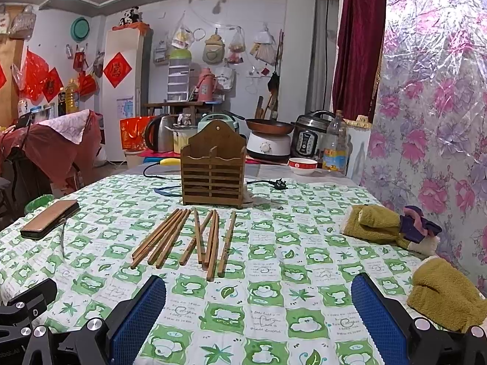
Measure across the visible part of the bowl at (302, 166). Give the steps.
Physical span ≈ 11.7 cm
Opposite edges: (288, 165), (316, 168)
Span in the image = √((316 − 288)² + (168 − 165)²) = 28 px
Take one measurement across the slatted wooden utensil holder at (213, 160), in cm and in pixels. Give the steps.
Physical span ≈ 14.6 cm
Opposite edges: (180, 161), (244, 165)
Span in the image = √((244 − 180)² + (165 − 161)²) = 64 px
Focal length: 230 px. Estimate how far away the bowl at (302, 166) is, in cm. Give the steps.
Depth = focal length × physical span ÷ span in the image = 230 × 11.7 ÷ 28 = 96.1 cm
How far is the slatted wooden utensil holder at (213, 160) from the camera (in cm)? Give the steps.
Depth = focal length × physical span ÷ span in the image = 230 × 14.6 ÷ 64 = 52.5 cm
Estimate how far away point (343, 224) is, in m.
0.44
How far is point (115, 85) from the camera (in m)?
1.96
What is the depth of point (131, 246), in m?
0.33
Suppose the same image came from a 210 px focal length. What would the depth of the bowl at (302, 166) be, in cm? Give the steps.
Depth = focal length × physical span ÷ span in the image = 210 × 11.7 ÷ 28 = 87.8 cm
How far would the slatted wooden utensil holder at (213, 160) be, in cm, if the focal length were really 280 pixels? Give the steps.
Depth = focal length × physical span ÷ span in the image = 280 × 14.6 ÷ 64 = 63.9 cm
